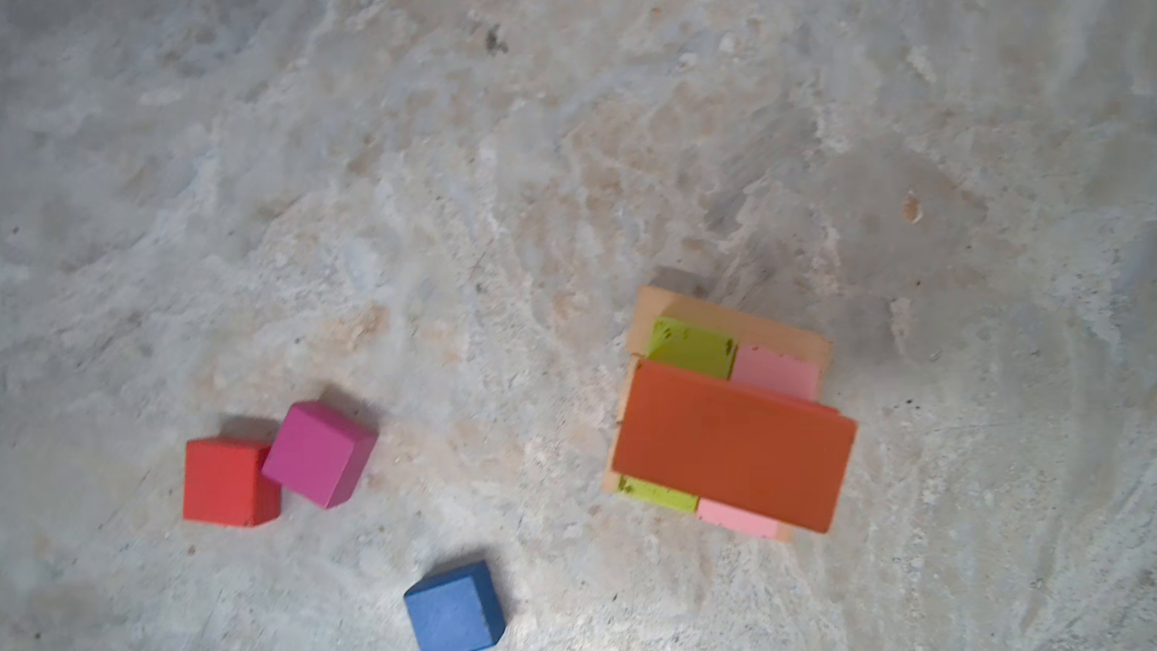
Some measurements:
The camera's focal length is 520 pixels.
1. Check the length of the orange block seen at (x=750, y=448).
0.060 m
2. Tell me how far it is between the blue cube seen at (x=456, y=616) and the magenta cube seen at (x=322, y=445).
0.082 m
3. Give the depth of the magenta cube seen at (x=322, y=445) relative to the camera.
0.204 m
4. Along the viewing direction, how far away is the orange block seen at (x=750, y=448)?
0.140 m
